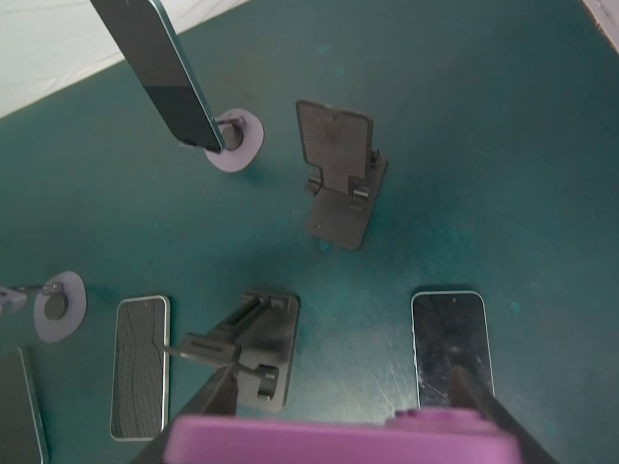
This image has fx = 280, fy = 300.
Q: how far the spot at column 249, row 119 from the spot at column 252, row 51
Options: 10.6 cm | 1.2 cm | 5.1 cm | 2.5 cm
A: 10.6 cm
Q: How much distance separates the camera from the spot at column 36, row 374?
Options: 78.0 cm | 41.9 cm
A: 41.9 cm
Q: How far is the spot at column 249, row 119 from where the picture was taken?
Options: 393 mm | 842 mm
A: 393 mm
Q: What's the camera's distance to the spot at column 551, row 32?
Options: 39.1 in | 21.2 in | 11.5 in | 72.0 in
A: 11.5 in
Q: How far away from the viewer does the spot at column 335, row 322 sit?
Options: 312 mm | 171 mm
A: 312 mm
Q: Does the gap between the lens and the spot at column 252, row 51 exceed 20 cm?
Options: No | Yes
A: Yes
